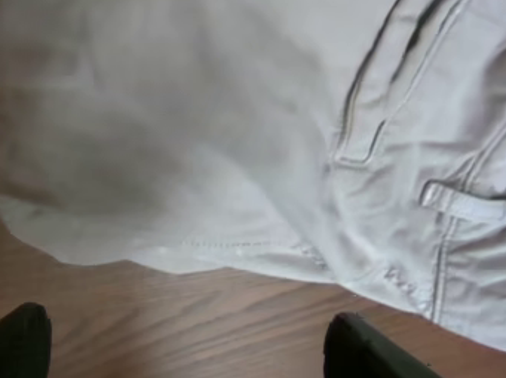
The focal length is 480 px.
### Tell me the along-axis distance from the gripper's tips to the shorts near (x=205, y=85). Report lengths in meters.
0.105

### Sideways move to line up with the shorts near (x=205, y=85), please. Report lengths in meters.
0.006 right

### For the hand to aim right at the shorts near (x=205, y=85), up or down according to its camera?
up

